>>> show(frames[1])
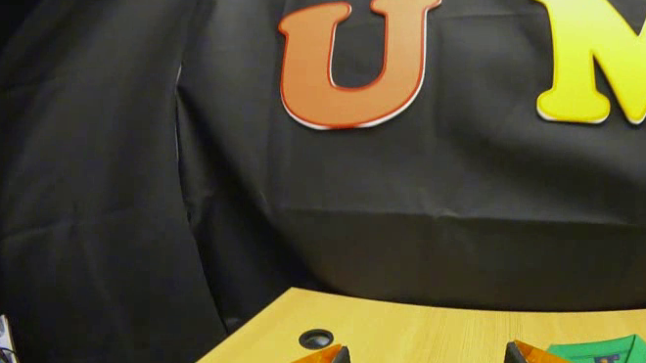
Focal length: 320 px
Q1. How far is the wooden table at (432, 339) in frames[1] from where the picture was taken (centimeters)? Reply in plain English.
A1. Close to 35.4 cm.

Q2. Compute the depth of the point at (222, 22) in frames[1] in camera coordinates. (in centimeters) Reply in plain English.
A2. Estimated at 60.0 cm.

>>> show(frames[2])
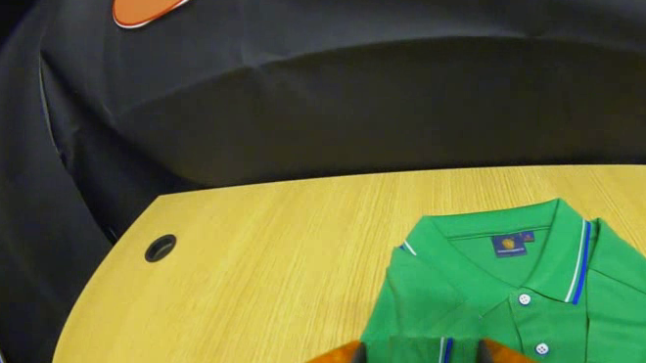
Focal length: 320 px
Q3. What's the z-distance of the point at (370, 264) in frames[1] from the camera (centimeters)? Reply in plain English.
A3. Its depth is about 50.2 cm.

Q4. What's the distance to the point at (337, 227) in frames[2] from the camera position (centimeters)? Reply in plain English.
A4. Approximately 30.3 cm.

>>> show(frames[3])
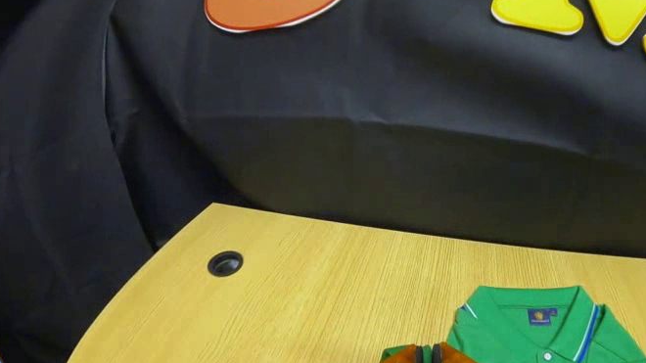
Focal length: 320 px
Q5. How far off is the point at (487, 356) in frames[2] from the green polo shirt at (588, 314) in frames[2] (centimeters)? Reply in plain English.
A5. Looks like 10.6 cm.

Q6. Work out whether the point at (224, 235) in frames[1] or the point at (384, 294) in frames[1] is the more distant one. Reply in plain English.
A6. The point at (224, 235) in frames[1] is deeper.

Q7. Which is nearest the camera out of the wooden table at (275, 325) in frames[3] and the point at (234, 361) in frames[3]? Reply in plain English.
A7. Going with the point at (234, 361) in frames[3].

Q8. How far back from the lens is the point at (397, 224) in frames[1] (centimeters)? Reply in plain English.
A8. Roughly 46.3 cm from the viewpoint.

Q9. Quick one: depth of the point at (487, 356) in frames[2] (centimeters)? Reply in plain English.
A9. It's 10.1 cm away.

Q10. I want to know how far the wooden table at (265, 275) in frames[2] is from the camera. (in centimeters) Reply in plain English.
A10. 26.9 cm from the camera.

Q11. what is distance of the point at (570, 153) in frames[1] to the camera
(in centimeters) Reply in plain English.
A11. I'd say 32.6 cm.

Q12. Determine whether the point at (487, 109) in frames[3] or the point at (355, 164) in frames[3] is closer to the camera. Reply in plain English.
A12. the point at (487, 109) in frames[3]

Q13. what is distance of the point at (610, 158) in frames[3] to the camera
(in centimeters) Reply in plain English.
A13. It's roughly 26.4 cm from the lens.

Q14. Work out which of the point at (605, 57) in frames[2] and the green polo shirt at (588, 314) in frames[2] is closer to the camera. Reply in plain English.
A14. The green polo shirt at (588, 314) in frames[2] is closest.

